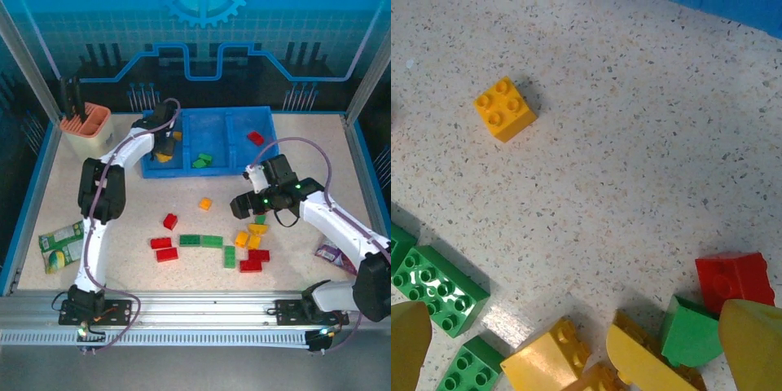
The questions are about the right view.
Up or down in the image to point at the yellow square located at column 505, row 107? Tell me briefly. Shift up, then it points at the yellow square located at column 505, row 107.
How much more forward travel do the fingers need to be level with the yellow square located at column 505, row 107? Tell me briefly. That'd be 155 mm.
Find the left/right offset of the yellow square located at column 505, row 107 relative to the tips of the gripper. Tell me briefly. 46 mm to the left, more or less.
